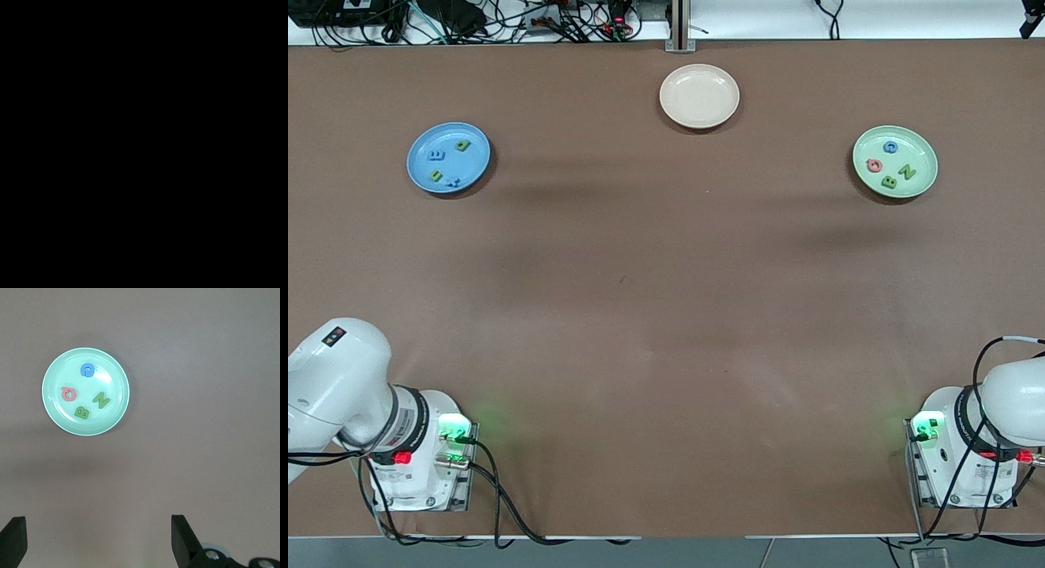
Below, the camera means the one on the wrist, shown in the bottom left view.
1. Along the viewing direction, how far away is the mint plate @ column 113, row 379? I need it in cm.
56.9cm
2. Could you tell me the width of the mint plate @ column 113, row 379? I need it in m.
0.198m
